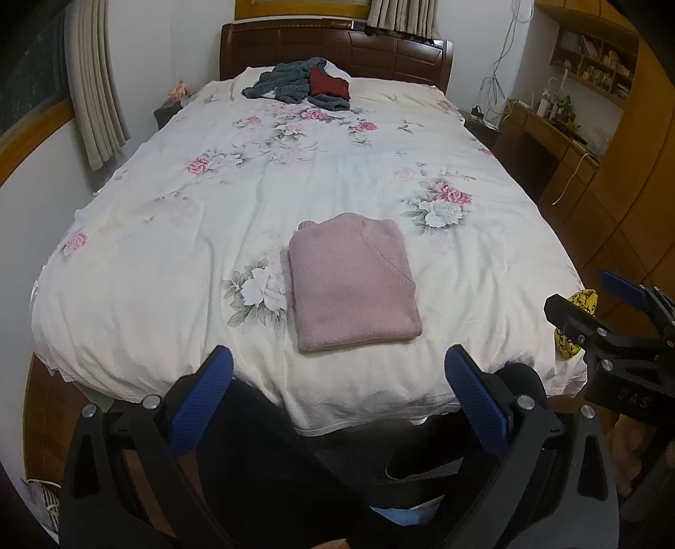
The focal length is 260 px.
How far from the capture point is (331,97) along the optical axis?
1.119m

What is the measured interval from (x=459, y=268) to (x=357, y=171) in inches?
17.60

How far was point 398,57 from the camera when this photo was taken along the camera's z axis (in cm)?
137.7

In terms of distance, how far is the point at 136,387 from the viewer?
34.2cm

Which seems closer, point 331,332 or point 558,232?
point 331,332

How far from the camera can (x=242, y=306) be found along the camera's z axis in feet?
1.429

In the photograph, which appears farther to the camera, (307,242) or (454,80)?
(454,80)

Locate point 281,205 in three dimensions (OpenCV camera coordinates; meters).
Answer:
(-0.144, -0.177, 0.623)

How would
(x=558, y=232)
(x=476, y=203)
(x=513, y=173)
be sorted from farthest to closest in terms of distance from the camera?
(x=513, y=173)
(x=558, y=232)
(x=476, y=203)

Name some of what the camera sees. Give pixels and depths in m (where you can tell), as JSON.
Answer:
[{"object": "dark wooden headboard", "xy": [338, 51]}, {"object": "white floral bedspread", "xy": [169, 254], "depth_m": 0.477}, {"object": "dark red garment", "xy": [329, 82], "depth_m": 1.201}, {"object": "folded pink knitted sweater", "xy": [352, 283], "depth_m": 0.437}]

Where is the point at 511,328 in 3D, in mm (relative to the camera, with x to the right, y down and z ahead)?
(365, 109, 456)

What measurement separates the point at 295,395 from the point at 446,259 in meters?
0.421

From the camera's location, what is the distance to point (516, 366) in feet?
1.311

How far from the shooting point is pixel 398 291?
447mm

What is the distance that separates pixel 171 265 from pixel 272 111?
3.124ft

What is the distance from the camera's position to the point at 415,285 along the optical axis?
463mm

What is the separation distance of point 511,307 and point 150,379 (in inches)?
29.30

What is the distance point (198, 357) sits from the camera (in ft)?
1.221
